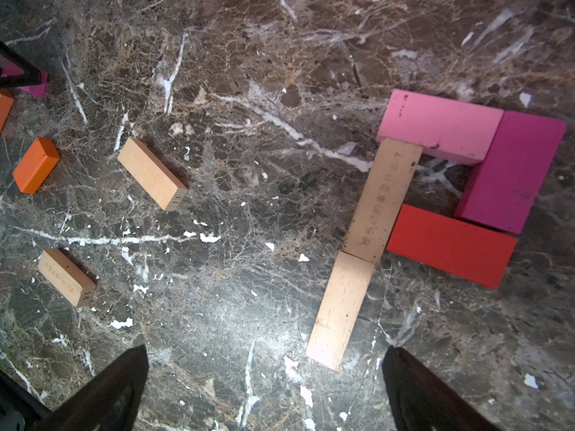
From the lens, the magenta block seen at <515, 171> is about 5.9 inches away.
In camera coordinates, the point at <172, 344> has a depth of 8.6 inches.
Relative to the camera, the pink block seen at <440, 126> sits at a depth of 6.3 inches.
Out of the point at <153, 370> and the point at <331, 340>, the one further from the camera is the point at <153, 370>.
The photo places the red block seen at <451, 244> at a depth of 6.1 inches.
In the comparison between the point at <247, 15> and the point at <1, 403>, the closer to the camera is the point at <247, 15>.
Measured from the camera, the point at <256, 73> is 8.0 inches away.
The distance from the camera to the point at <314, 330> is 6.8 inches.
